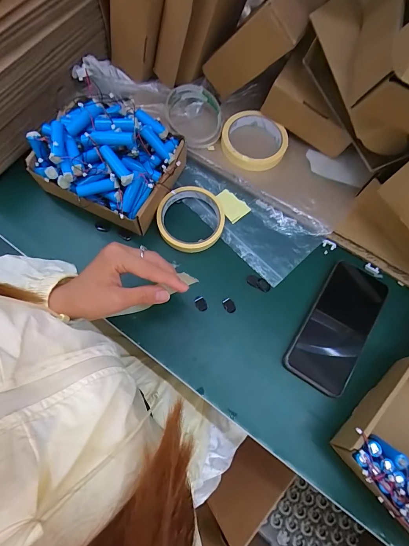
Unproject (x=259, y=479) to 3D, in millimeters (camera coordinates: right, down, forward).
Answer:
(118, 443, 660)

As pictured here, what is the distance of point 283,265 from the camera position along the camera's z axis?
41.8 centimetres

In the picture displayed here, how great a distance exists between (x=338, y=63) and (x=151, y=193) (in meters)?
0.273

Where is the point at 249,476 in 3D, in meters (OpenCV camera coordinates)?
(0.099, 0.442, 0.669)

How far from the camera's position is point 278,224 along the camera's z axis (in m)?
0.442

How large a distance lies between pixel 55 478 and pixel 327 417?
0.322 m

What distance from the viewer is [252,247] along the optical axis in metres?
0.431

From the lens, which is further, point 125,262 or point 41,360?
point 125,262

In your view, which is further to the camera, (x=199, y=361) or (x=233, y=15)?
(x=233, y=15)

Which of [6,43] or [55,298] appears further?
[6,43]

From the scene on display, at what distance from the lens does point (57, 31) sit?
39.0 cm

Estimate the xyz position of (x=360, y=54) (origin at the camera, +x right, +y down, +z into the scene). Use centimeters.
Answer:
(17.4, -24.3, 34.3)

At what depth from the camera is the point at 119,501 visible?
0.171 meters

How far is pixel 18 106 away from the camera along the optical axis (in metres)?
0.401

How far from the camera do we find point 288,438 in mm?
366

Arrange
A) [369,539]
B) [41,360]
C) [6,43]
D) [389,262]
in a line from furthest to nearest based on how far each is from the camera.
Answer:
[369,539] → [389,262] → [6,43] → [41,360]

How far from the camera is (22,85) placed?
38.8 cm

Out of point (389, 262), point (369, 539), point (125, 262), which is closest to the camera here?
point (125, 262)

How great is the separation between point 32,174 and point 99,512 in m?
0.379

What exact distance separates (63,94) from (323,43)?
349 millimetres

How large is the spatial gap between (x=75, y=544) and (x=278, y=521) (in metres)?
0.981

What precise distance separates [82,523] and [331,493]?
0.310m

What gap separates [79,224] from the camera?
0.428 metres
